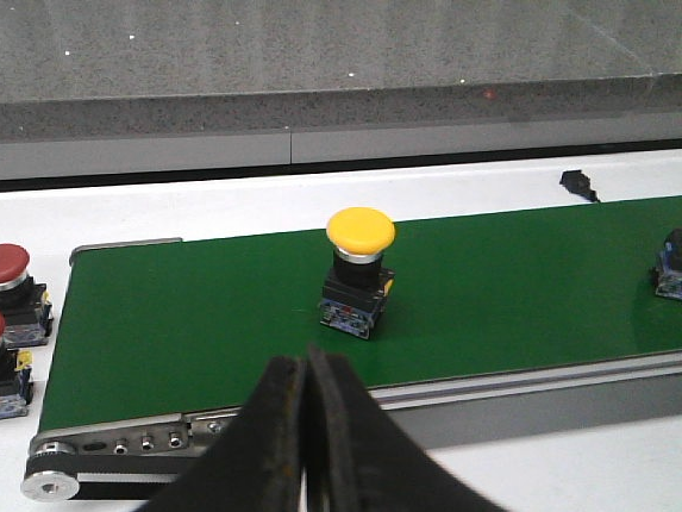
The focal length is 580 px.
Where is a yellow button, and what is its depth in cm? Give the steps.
Pixel: (361, 231)
Endpoints: (327, 230), (394, 230)
Size in the image = 394 - 327 = 67 px
Actual size ≈ 3.7 cm
Distance = focal length · actual size / size in the image = 580 · 3.7 / 67 = 32.0 cm
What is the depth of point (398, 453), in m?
0.079
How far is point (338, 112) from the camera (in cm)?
57.8
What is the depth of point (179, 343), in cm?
35.6
